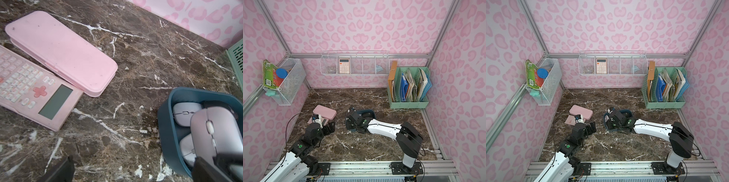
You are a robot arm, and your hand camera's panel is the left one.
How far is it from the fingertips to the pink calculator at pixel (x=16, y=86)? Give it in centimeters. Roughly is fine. 22
